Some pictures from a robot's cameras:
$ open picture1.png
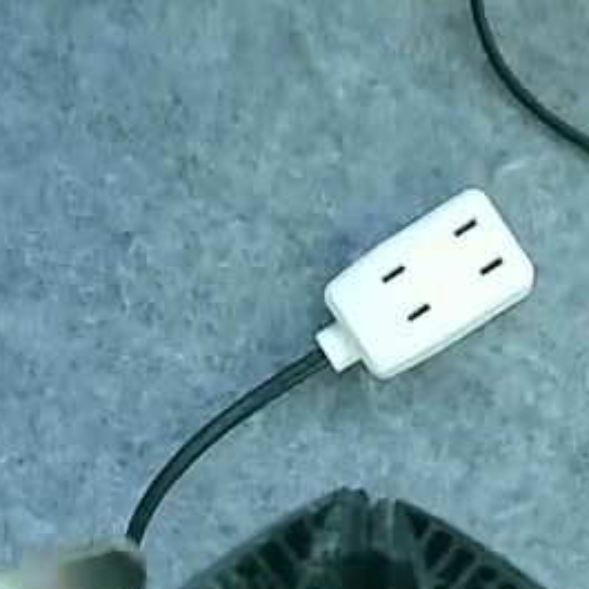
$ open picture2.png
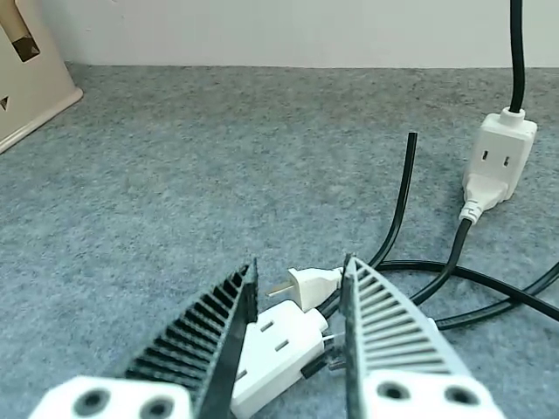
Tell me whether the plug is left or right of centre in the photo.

right

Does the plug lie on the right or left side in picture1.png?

right

